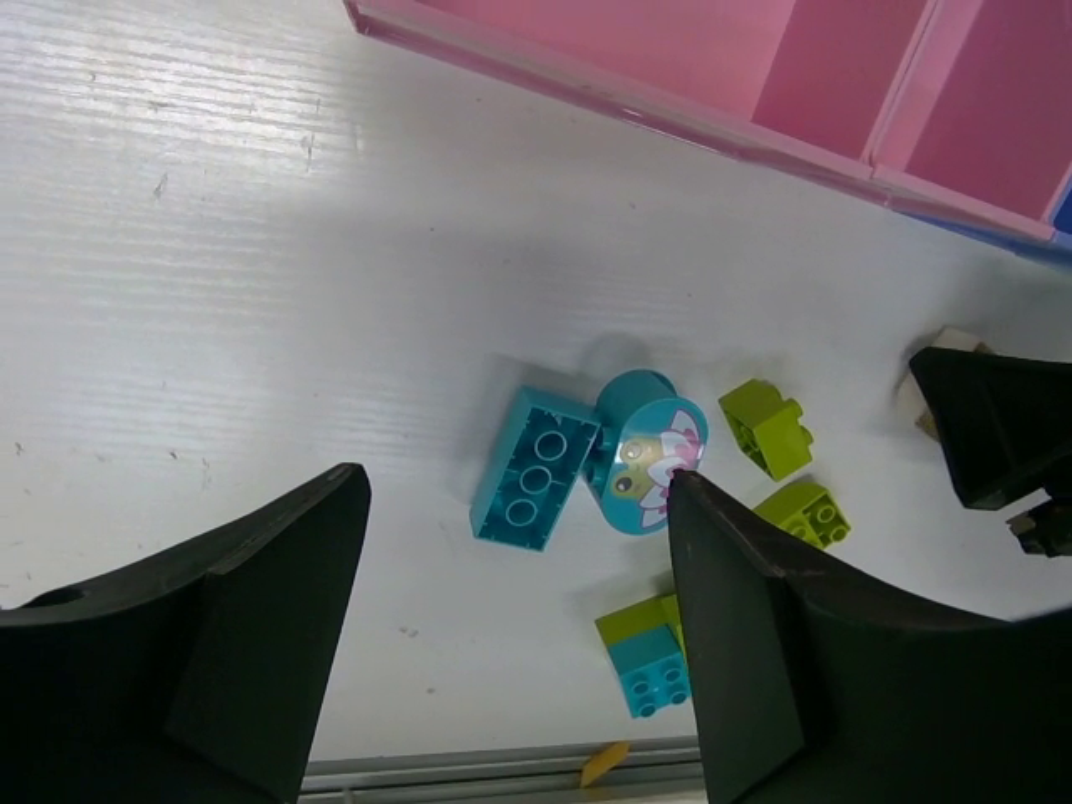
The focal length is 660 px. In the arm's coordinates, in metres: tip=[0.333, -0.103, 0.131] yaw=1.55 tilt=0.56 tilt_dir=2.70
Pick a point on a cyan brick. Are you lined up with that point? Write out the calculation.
Cyan brick: at (536, 466)
Where the gripper would land: (448, 340)
Gap right in the image ≈ 0.031 m
Gap up in the image ≈ -0.048 m
Image right, in the arm's axes = (cos(yaw), sin(yaw)) = (cos(1.55), sin(1.55)) = (0.021, 1.000)
Image up, in the arm's axes = (-sin(yaw), cos(yaw)) = (-1.000, 0.021)
Move = gap right × image right + gap up × image up = 0.031 × (0.021, 1.000) + (-0.048) × (-1.000, 0.021) = (0.049, 0.030) m
Target = tip + move = (0.333, -0.103) + (0.049, 0.030) = (0.382, -0.073) m
Length of the move = √(0.049² + 0.030²) = 0.057 m
Lined up (within 0.02 m)? 0.057 ≥ 0.02, so no
